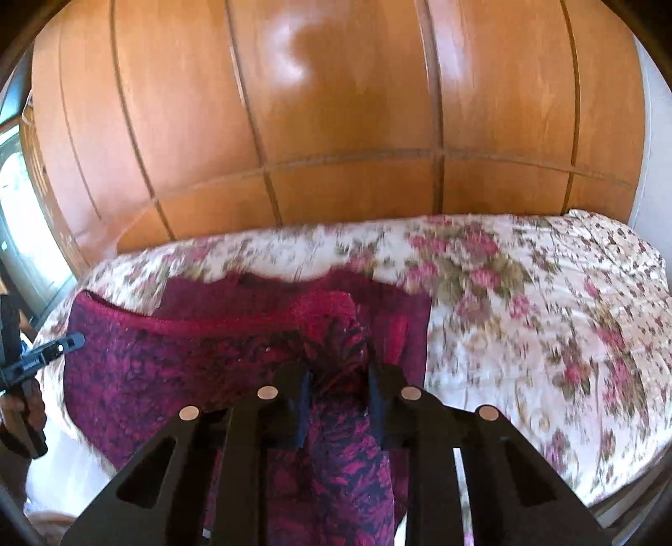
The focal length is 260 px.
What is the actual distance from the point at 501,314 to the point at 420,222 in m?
0.278

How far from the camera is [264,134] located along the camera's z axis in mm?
529

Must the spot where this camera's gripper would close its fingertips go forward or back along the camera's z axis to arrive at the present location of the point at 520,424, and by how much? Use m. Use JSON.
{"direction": "forward", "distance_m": 0.078}

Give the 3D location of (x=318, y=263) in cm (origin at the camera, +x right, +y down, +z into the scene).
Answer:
(-3.4, -3.5, 47.8)

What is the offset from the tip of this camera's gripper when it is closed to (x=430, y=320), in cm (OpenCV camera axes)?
(13.1, 1.7, 21.9)

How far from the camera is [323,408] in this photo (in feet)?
0.326

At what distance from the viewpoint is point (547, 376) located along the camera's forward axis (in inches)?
9.28

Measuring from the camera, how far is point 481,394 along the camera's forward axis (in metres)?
0.249

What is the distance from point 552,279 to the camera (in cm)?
34.7

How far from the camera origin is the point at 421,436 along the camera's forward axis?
56 millimetres

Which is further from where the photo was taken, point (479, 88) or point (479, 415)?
point (479, 88)

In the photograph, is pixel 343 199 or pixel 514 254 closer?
pixel 514 254

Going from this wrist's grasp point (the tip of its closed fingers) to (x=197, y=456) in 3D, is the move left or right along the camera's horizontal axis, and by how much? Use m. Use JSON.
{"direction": "left", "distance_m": 0.040}

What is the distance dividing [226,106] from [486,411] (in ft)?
2.291

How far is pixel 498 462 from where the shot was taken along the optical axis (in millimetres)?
44

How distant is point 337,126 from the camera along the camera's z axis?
504 millimetres

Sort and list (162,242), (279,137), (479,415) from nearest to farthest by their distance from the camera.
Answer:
1. (479,415)
2. (279,137)
3. (162,242)

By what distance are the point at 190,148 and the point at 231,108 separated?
0.169 metres

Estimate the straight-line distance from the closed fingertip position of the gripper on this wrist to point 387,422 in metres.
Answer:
0.064

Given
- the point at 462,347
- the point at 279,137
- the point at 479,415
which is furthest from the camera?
the point at 279,137

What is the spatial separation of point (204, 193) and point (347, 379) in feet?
2.405

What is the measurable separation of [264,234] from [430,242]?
0.379 metres

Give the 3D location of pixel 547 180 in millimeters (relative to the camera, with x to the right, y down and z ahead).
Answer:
(551, -265, 472)

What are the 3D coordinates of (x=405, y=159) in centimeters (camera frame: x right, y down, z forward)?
(15.5, -28.1, 53.2)

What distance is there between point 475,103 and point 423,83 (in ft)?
0.407

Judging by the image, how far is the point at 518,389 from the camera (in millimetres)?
238

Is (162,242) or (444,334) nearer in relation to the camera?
(444,334)
